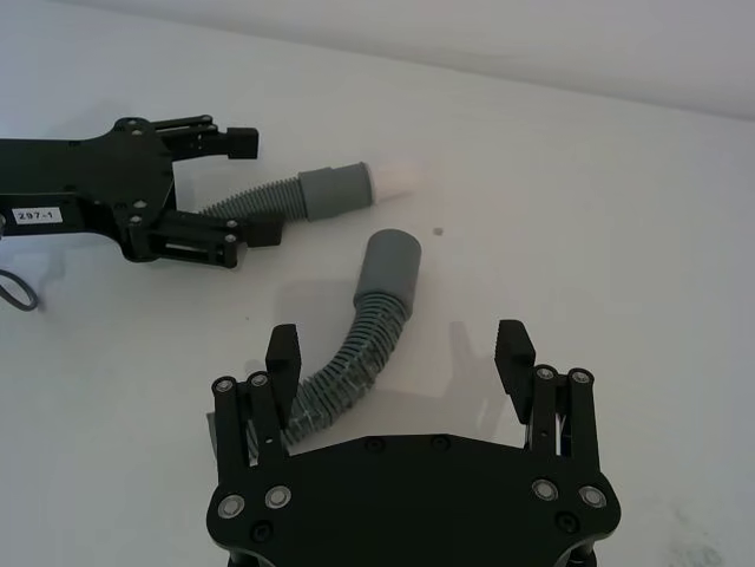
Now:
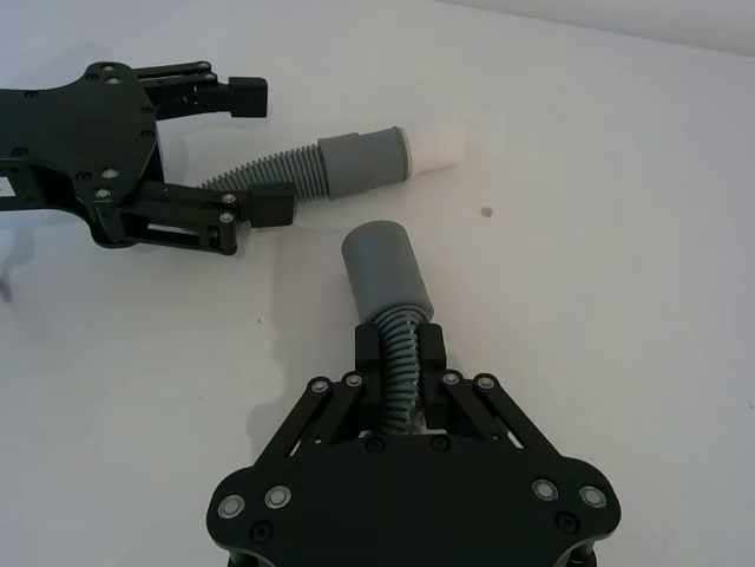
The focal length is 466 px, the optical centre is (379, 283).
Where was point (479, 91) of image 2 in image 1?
[434, 133]
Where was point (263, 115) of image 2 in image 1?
[254, 157]
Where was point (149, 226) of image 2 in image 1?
[167, 245]
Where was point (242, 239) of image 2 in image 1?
[241, 256]
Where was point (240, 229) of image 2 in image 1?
[239, 248]
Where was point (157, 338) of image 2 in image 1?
[169, 335]
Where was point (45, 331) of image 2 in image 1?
[76, 332]
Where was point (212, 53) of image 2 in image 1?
[212, 106]
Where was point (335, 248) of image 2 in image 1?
[314, 261]
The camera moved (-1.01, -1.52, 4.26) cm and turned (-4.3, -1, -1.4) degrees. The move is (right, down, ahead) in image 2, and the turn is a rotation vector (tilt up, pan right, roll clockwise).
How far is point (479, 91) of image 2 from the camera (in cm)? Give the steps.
Match in image 1: (434, 133)
Lens distortion: small
Corrected for the turn = (434, 133) rotated by (4.3, 1, 1.4) degrees = (448, 95)
Disparity in x = 448 − 479 = -31 px
Pixels from centre = 448 − 379 = 69 px
Depth = (focal length × move right − pixels from centre × move ahead) ÷ disparity = (466 × (-1.01) − 69 × 4.26) ÷ (-31) = (-470.66 − 293.94) ÷ (-31) = -764.6 ÷ (-31) = 24.7 cm
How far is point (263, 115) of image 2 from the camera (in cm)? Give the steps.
Match in image 1: (254, 157)
Lens distortion: small
Corrected for the turn = (254, 157) rotated by (4.3, 1, 1.4) degrees = (263, 116)
Disparity in y = 116 − 115 = 1 px, too small to triangulate
Estimated depth ≈ 21.2 cm
